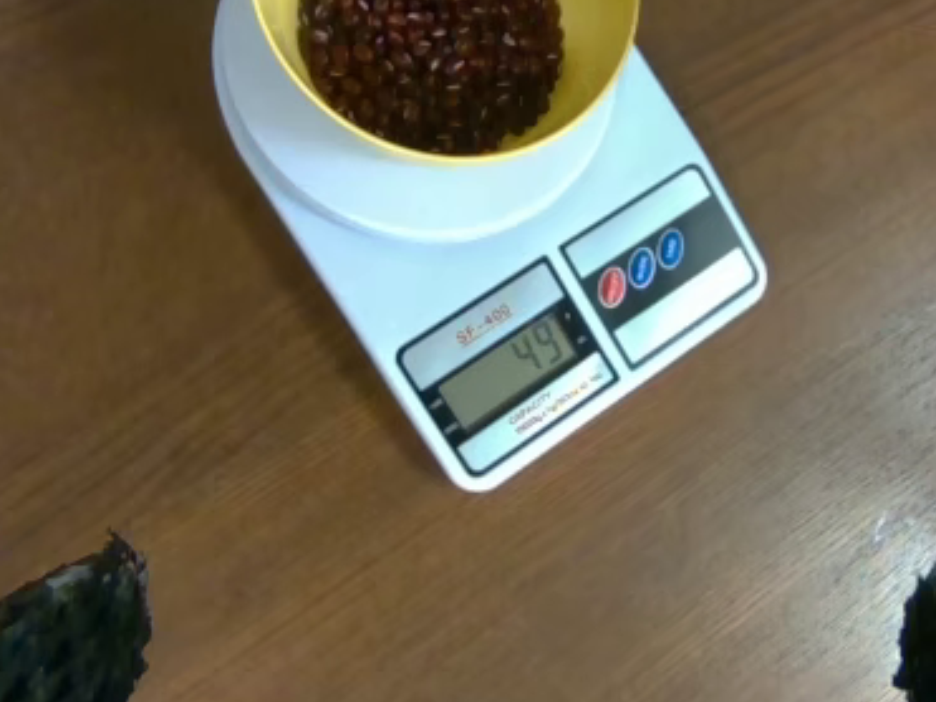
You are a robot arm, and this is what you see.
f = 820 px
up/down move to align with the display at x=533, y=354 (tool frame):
7.6 cm down
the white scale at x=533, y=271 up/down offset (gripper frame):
4.7 cm down
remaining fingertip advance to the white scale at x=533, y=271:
21.4 cm
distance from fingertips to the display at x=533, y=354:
21.5 cm
